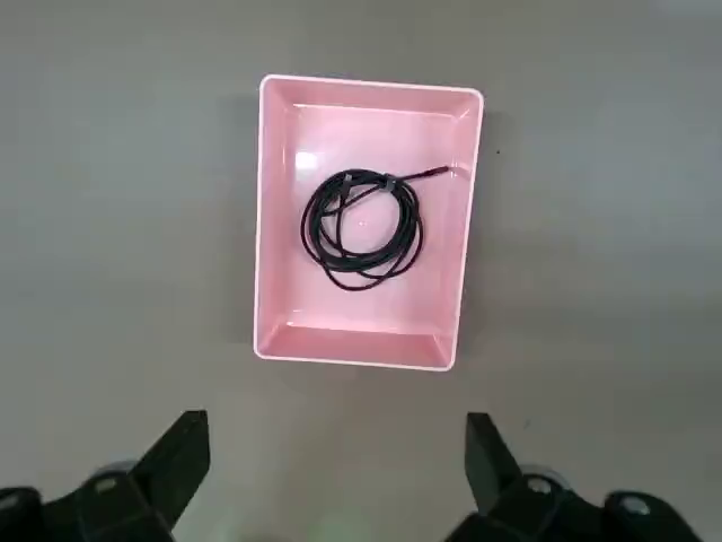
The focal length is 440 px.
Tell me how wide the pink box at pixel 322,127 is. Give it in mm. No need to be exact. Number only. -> 243
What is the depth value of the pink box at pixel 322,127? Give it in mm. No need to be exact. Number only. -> 568
